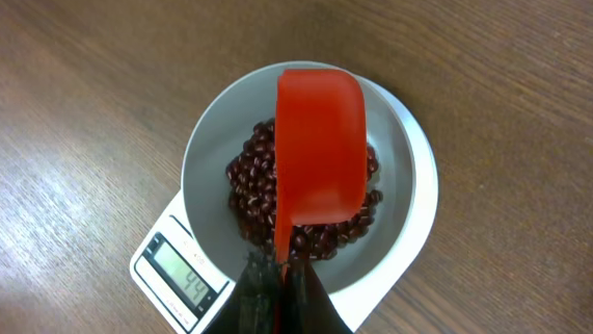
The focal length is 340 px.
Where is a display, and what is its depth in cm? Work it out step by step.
Pixel: (168, 259)
Endpoints: (158, 249), (203, 298)
Size in pixels = sqrt((203 - 158)^2 + (298 - 249)^2) = 67 px
Actual size ≈ 5.0 cm
Depth = focal length * actual size / size in pixels = 340 * 5.0 / 67 = 25.4 cm
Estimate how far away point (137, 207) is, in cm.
28.7
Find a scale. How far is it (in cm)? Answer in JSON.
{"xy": [187, 288], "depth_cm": 24.1}
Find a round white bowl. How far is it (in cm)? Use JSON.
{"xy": [242, 106], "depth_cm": 20.0}
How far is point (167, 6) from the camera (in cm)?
32.4
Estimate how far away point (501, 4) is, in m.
0.24
